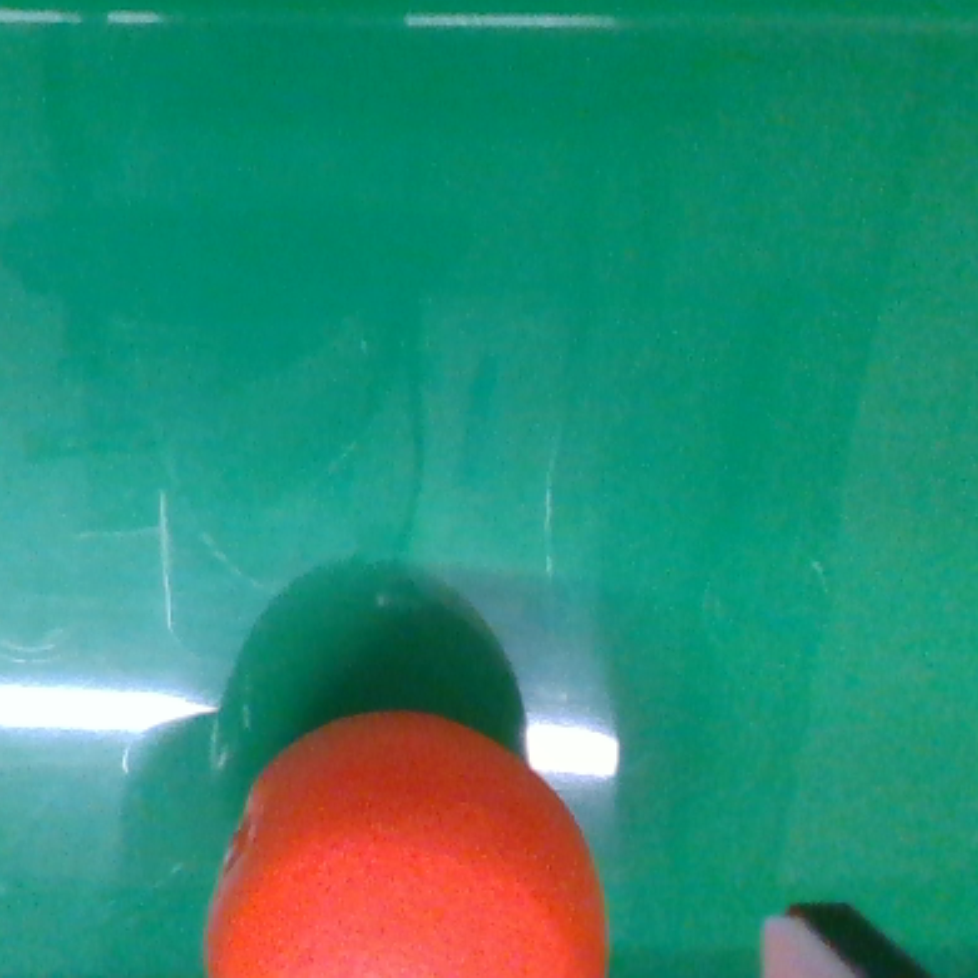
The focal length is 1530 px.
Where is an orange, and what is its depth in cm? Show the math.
Pixel: (399, 851)
Edges: (231, 845), (585, 845)
Span in pixels = 585 − 231 = 354 px
Physical span ≈ 6.4 cm
Depth = focal length × physical span / span in pixels = 1530 × 6.4 / 354 = 27.7 cm
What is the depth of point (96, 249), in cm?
28.8
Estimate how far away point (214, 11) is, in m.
0.278
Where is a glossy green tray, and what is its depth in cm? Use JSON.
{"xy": [53, 214], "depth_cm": 28.6}
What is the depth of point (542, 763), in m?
0.316
